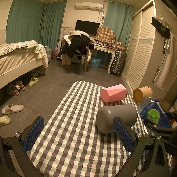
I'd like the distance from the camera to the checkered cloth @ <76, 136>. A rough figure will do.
17 cm

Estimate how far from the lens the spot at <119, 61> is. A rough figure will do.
210 cm

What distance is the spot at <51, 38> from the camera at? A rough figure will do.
253 cm

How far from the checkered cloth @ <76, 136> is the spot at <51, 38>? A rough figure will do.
335 cm

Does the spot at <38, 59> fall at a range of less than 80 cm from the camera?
no

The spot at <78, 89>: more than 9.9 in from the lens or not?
yes

